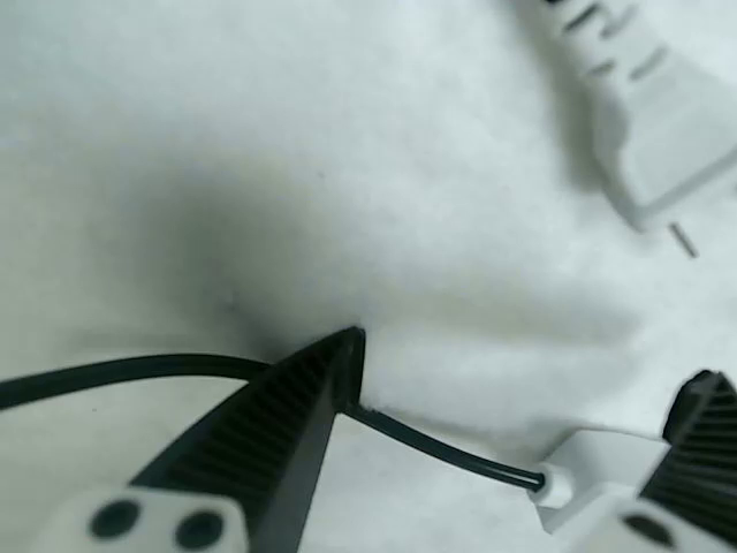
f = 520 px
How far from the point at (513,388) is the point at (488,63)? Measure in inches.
3.2 in

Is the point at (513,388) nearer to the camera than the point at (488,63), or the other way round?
the point at (488,63)

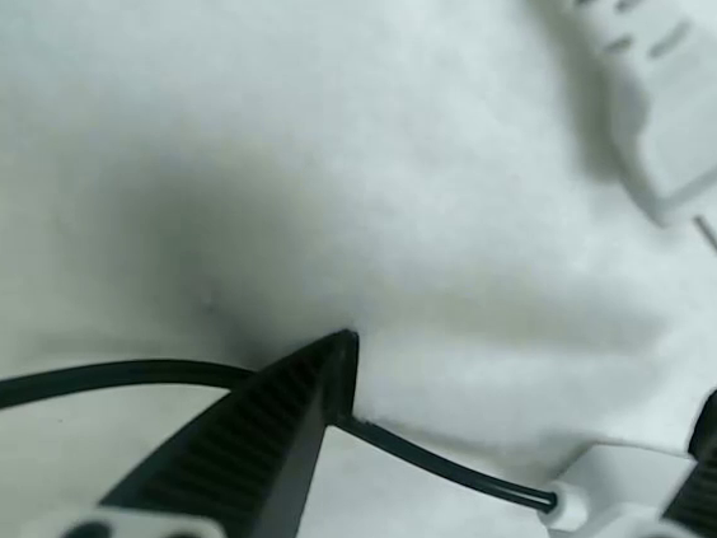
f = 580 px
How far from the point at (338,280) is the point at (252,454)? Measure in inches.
1.3 in

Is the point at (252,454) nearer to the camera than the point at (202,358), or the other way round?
the point at (252,454)

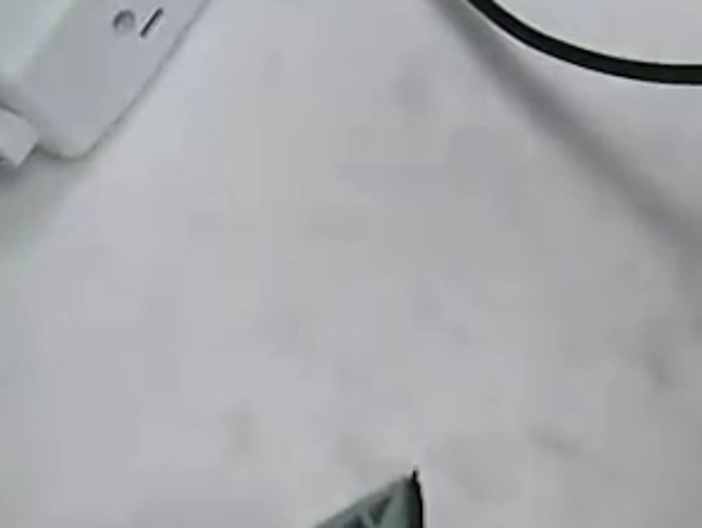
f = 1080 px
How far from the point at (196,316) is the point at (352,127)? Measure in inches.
1.7 in

